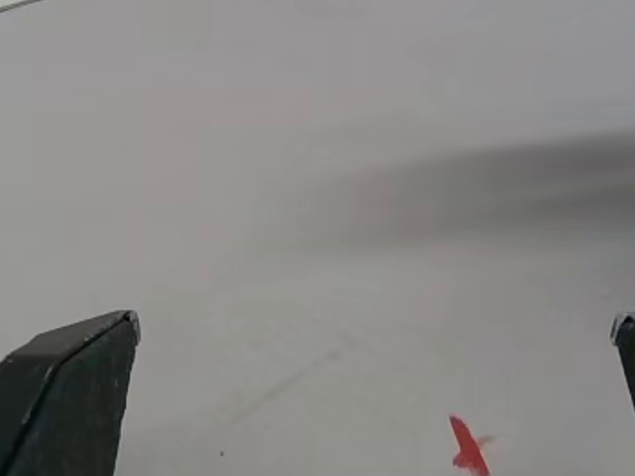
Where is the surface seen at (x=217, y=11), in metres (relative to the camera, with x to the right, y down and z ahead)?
(-0.039, -0.088, 0.284)

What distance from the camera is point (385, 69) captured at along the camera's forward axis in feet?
0.907

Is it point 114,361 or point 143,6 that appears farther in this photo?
point 143,6

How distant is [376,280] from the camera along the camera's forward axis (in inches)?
7.06

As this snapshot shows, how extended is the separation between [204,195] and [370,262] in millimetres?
47

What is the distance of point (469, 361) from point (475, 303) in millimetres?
21

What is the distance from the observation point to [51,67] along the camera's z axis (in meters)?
0.222

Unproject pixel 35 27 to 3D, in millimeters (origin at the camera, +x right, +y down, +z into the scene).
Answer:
(-93, -69, 239)

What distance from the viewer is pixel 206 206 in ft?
0.610

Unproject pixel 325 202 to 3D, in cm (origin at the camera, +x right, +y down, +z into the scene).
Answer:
(0.2, -1.0, 19.9)

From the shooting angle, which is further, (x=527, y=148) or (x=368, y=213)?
(x=527, y=148)

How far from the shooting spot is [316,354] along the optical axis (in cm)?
15.6

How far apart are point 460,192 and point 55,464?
0.552ft

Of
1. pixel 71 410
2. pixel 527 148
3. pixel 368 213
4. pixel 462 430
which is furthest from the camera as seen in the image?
pixel 527 148

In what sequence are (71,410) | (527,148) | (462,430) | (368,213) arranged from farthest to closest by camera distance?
(527,148)
(368,213)
(462,430)
(71,410)

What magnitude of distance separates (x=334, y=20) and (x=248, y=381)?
0.652 feet

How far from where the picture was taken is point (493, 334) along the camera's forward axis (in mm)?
173

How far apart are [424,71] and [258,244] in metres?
0.135

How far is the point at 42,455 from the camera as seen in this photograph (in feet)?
0.220

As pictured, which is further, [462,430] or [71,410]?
[462,430]

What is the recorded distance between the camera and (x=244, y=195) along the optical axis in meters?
0.193

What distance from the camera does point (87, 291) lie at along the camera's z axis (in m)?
0.153

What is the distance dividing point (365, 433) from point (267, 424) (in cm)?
2.0
